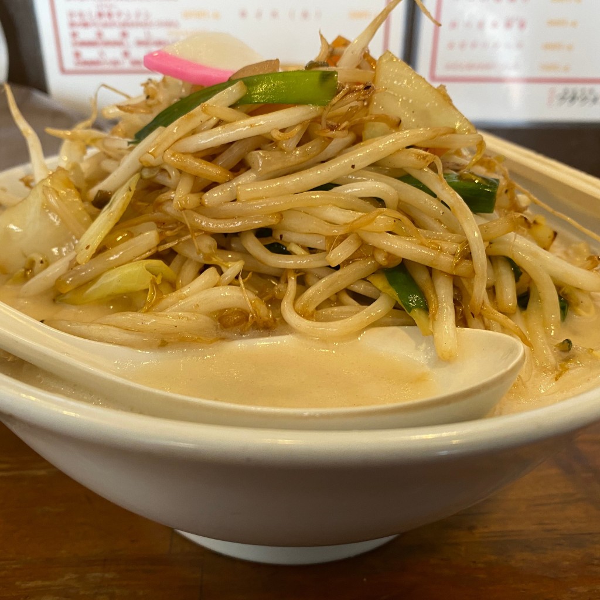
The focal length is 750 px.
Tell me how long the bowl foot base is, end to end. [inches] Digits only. 2.3
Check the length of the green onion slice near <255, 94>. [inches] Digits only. 2.3
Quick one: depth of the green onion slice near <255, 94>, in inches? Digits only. 8.3
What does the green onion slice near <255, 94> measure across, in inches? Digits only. 0.3
